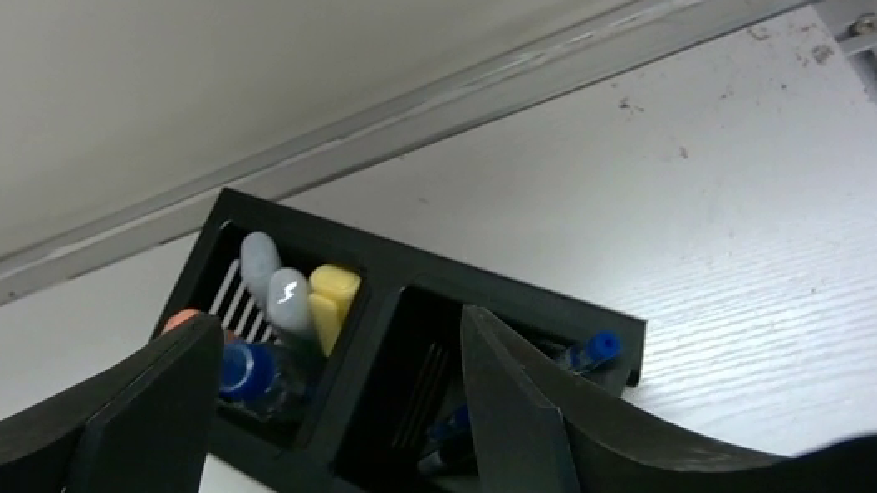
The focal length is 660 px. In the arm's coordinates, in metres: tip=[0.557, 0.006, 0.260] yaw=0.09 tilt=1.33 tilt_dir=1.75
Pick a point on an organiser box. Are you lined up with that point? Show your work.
Organiser box: pixel (460, 274)
Going straight down, the gripper lands at: (512, 451)
Offset right in the image ≈ 0.009 m, after correcting for the viewing angle (in raw pixels, the point is left of the landing spot)
Offset up in the image ≈ 0.046 m
Image right, in the arm's axes = (cos(yaw), sin(yaw)) = (cos(0.09), sin(0.09)) = (0.996, 0.090)
Image up, in the arm's axes = (-sin(yaw), cos(yaw)) = (-0.090, 0.996)
Move = offset right × image right + offset up × image up = 0.009 × (0.996, 0.090) + 0.046 × (-0.090, 0.996) = (0.005, 0.047) m
Target = tip + move = (0.557, 0.006) + (0.005, 0.047) = (0.562, 0.053) m
Distance to move = √(0.005² + 0.047²) = 0.047 m
Lined up (within 0.02 m)? 0.047 ≥ 0.02, so no
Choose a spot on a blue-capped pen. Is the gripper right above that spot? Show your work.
Blue-capped pen: pixel (593, 352)
Going straight down, the gripper lands at: (512, 451)
Offset right in the image ≈ 0.052 m
Offset up in the image ≈ 0.009 m
Image right, in the arm's axes = (cos(yaw), sin(yaw)) = (cos(0.09), sin(0.09)) = (0.996, 0.090)
Image up, in the arm's axes = (-sin(yaw), cos(yaw)) = (-0.090, 0.996)
Move = offset right × image right + offset up × image up = 0.052 × (0.996, 0.090) + 0.009 × (-0.090, 0.996) = (0.051, 0.014) m
Target = tip + move = (0.557, 0.006) + (0.051, 0.014) = (0.608, 0.020) m
Distance to move = √(0.051² + 0.014²) = 0.053 m
Lined up (within 0.02 m)? 0.053 ≥ 0.02, so no
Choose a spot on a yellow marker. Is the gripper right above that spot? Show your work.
Yellow marker: pixel (331, 292)
Going straight down, the gripper lands at: (512, 451)
Offset right in the image ≈ -0.043 m
Offset up in the image ≈ 0.047 m
Image right, in the arm's axes = (cos(yaw), sin(yaw)) = (cos(0.09), sin(0.09)) = (0.996, 0.090)
Image up, in the arm's axes = (-sin(yaw), cos(yaw)) = (-0.090, 0.996)
Move = offset right × image right + offset up × image up = -0.043 × (0.996, 0.090) + 0.047 × (-0.090, 0.996) = (-0.047, 0.043) m
Target = tip + move = (0.557, 0.006) + (-0.047, 0.043) = (0.510, 0.049) m
Distance to move = √((-0.047)² + 0.043²) = 0.064 m
Lined up (within 0.02 m)? 0.064 ≥ 0.02, so no
